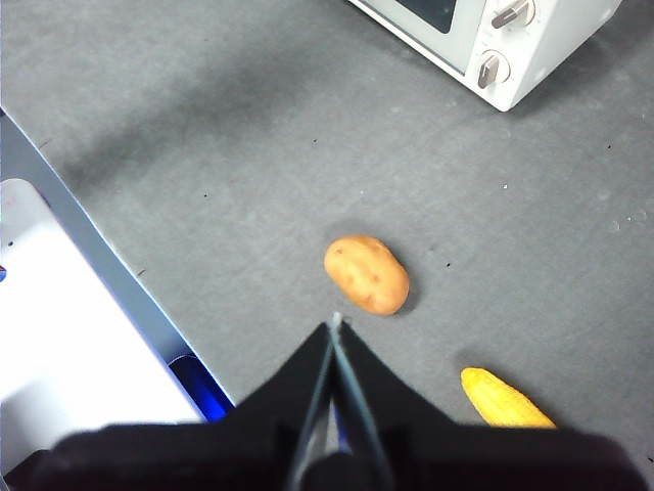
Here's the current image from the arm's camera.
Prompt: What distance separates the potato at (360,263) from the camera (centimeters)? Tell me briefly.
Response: From the lens, the potato at (360,263) is about 43.6 cm away.

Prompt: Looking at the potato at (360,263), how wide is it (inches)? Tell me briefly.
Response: Width-wise, the potato at (360,263) comes in at 2.3 in.

